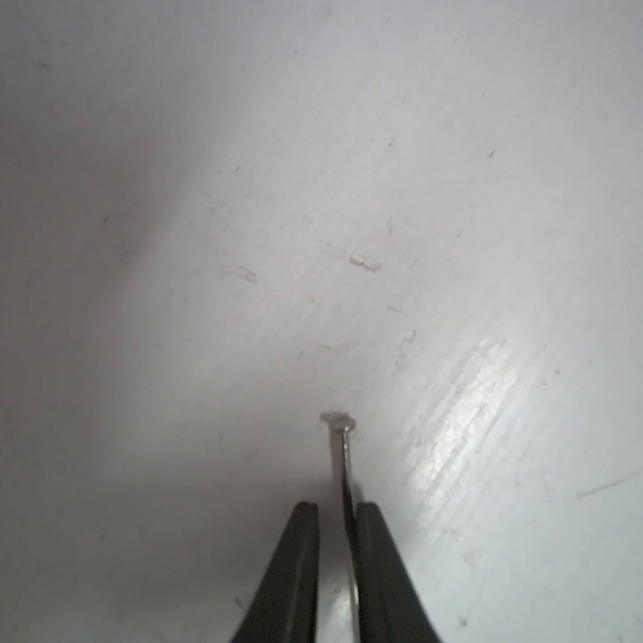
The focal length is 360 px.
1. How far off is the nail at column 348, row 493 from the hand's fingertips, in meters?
I'd put it at 0.016 m.
